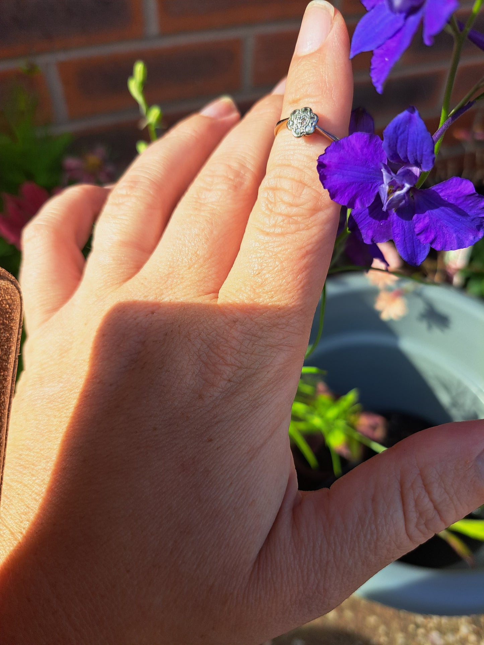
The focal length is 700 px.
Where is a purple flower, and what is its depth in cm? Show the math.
Location: (355, 238)
Opposite edges: (359, 107), (359, 265)
Apparent size = 265 − 107 = 158 px
Actual size ≈ 4.2 cm
Depth = focal length × actual size ÷ apparent size = 700 × 4.2 ÷ 158 = 18.6 cm
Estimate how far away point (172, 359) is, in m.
0.193
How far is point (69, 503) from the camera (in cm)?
18.3
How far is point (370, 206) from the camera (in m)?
0.159
